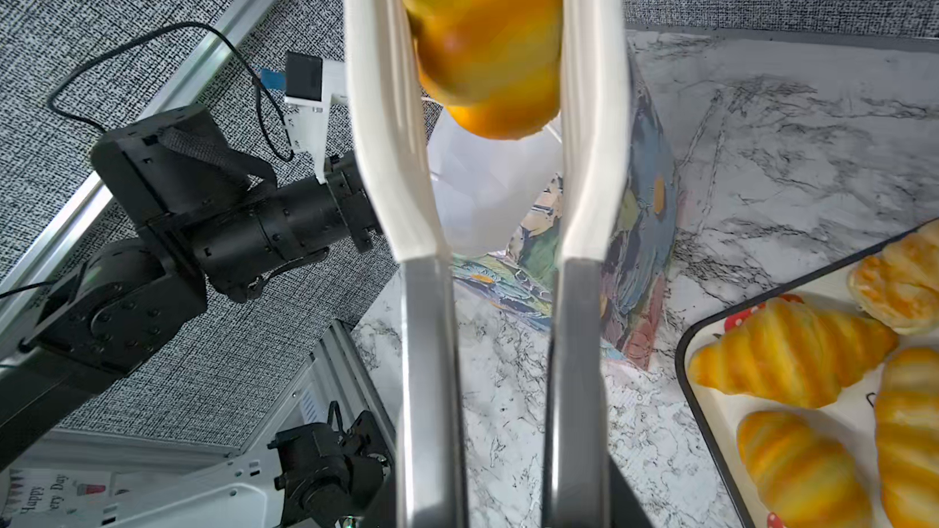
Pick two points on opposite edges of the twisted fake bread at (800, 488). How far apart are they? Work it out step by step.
Physical span ≈ 6.5 cm
Edges: (777, 513), (842, 446)
Span in the image = sqrt((842 - 777)^2 + (513 - 446)^2) = 93 px
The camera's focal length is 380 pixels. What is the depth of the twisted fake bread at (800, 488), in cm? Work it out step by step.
Depth = focal length * physical span / span in the image = 380 * 6.5 / 93 = 26.6 cm
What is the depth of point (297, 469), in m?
0.41
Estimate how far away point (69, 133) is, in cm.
45.4
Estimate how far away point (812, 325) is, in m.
0.31
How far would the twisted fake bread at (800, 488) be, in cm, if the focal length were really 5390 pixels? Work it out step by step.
Depth = focal length * physical span / span in the image = 5390 * 6.5 / 93 = 376.7 cm
